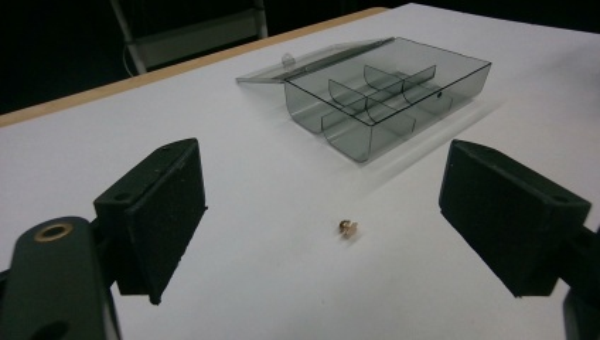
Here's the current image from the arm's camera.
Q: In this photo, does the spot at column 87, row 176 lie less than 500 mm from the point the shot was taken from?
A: Yes
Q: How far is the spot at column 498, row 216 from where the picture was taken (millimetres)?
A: 82 mm
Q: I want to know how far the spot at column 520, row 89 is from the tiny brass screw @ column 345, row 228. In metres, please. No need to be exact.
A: 0.31 m
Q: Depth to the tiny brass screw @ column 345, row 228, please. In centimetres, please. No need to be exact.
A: 22 cm
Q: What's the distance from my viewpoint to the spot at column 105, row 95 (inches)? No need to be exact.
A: 19 in
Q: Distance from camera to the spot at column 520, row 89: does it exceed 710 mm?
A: No
